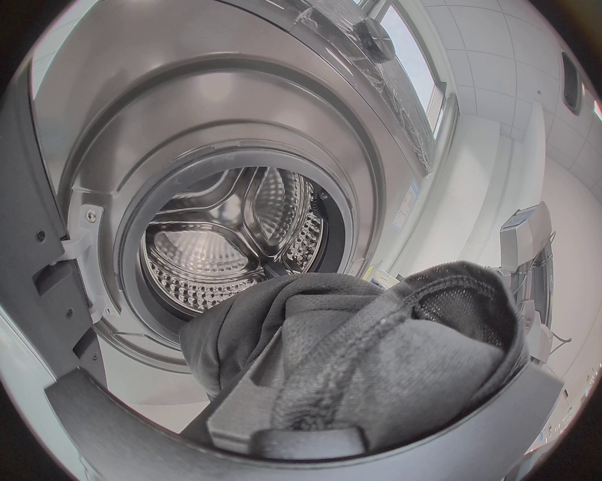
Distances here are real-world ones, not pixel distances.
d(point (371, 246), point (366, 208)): 93 millimetres
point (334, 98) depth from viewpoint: 131 millimetres
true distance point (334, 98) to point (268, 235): 440 millimetres
